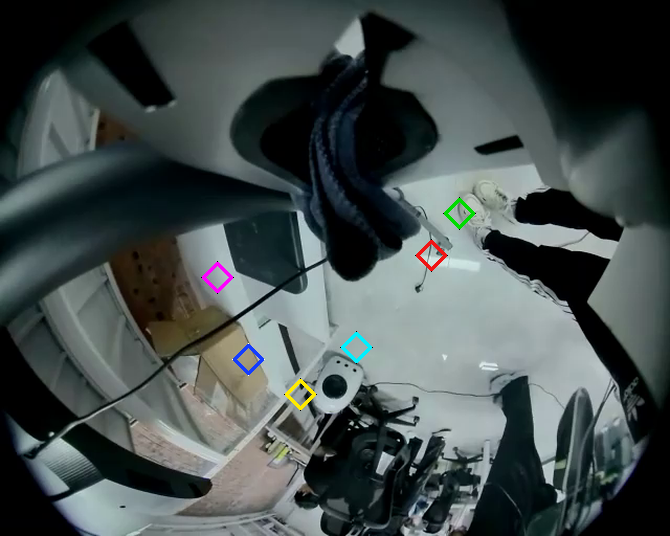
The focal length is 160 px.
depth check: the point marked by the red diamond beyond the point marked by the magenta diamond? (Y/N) Y.
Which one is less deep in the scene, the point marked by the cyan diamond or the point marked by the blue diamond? The point marked by the blue diamond.
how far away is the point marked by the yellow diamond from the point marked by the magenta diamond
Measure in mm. 2255 millimeters.
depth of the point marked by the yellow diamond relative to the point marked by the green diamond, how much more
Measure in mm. 1357 millimeters.
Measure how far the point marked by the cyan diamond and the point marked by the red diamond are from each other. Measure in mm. 837 millimeters.
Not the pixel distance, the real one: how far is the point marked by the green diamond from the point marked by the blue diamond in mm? 977 millimeters.
